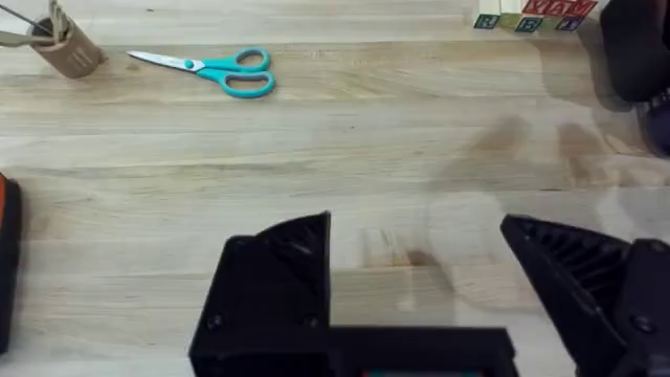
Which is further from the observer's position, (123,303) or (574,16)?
(574,16)

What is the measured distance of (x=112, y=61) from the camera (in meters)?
0.533

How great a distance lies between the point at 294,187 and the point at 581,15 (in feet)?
1.530

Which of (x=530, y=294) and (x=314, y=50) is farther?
(x=314, y=50)

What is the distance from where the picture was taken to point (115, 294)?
1.461 ft

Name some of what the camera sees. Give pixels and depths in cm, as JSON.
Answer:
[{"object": "tan utensil cup", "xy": [66, 47], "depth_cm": 47.7}]

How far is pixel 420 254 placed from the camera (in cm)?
46.5

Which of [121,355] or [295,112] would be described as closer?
[121,355]

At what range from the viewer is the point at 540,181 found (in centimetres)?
49.4

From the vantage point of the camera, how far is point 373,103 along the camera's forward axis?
52.2cm

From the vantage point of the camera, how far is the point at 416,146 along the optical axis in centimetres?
50.5

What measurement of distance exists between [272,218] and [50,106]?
0.341 m

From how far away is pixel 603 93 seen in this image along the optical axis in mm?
533

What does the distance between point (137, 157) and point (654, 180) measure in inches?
26.53

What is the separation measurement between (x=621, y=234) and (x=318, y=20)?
49.6 centimetres

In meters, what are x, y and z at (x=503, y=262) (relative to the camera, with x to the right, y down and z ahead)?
(0.208, 0.085, 0.464)

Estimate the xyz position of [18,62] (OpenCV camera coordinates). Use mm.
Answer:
(-436, -181, 530)

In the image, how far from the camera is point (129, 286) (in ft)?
1.470
